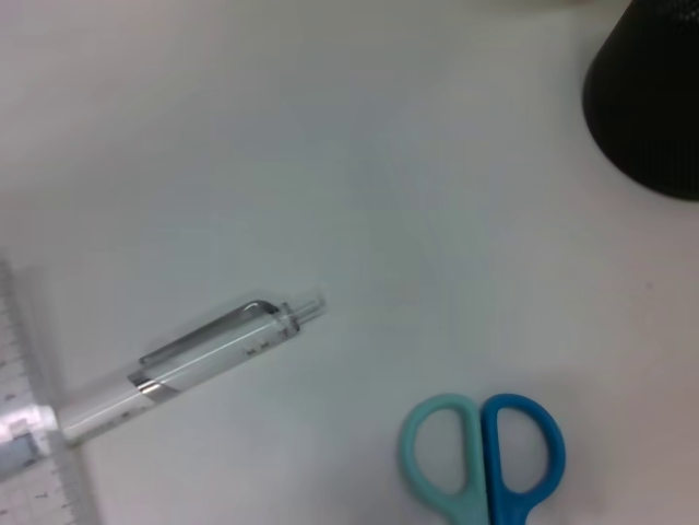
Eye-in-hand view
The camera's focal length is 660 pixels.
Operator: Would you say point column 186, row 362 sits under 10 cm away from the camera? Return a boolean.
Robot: false
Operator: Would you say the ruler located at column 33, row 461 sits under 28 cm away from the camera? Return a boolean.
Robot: true
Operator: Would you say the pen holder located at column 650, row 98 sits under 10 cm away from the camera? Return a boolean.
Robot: false
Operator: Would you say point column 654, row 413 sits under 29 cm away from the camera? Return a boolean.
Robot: true
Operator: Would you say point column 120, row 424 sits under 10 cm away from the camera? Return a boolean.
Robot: false
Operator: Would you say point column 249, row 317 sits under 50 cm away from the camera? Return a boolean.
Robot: true
